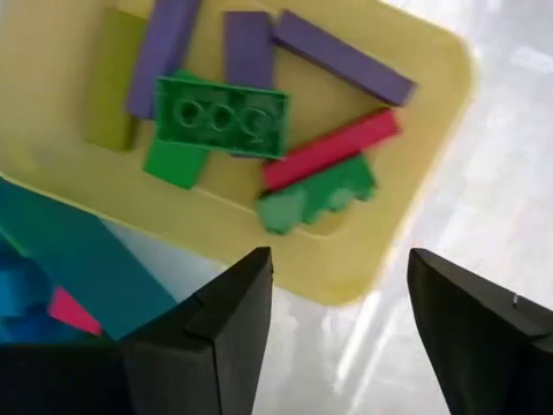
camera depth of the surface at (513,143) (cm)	21.3
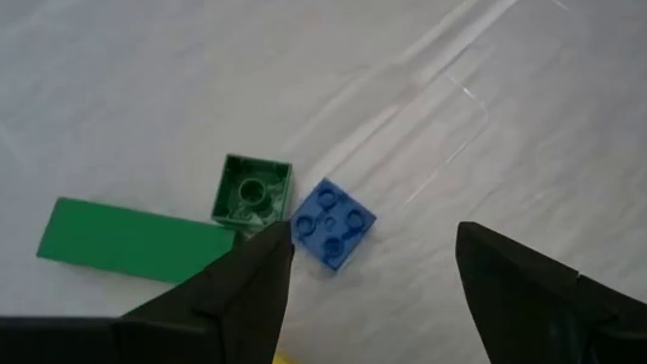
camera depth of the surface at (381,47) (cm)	23.6
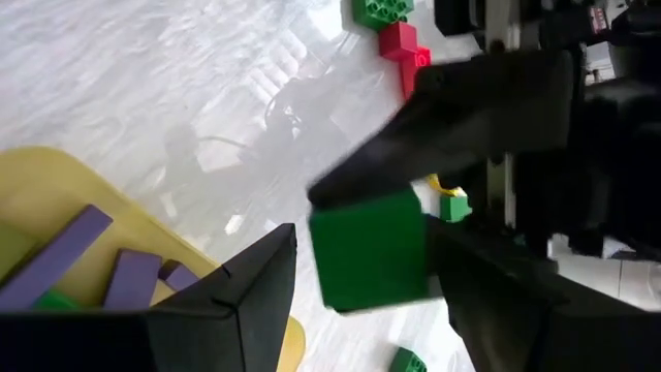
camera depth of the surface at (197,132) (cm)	24.7
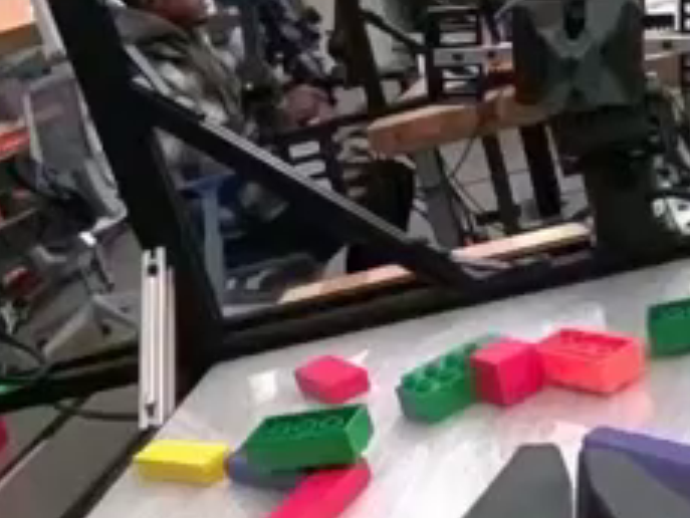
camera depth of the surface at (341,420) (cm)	54.0
